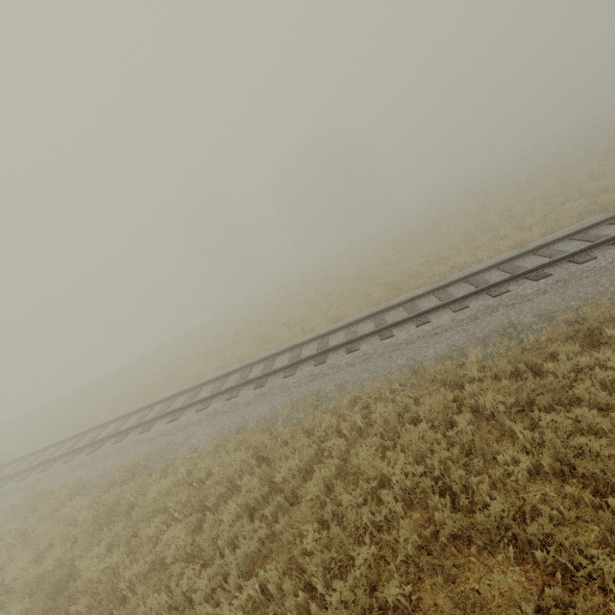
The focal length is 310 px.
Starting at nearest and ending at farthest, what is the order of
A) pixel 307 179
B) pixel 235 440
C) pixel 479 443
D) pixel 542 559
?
pixel 542 559 < pixel 479 443 < pixel 235 440 < pixel 307 179

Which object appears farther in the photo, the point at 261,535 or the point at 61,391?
the point at 61,391

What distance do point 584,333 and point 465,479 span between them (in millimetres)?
3984

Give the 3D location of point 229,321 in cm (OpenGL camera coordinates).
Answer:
(-672, -120, -2639)

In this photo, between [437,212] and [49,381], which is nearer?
[437,212]

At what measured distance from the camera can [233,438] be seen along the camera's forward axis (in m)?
8.45

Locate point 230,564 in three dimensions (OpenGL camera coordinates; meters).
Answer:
(-1.27, -4.21, -5.04)

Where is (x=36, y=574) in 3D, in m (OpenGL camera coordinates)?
(-5.86, -5.78, -6.66)

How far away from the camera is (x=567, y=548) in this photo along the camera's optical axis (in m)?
3.31

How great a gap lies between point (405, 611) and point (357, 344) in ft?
20.5

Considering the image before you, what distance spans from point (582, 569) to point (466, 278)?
8252 millimetres

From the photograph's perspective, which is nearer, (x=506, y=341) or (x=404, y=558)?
(x=404, y=558)

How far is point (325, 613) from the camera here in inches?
146

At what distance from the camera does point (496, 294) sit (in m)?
8.34

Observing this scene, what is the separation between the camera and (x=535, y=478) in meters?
4.39

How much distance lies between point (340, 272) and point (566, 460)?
19.5 meters

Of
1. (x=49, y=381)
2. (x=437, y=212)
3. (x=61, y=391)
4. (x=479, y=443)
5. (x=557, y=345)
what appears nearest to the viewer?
(x=479, y=443)
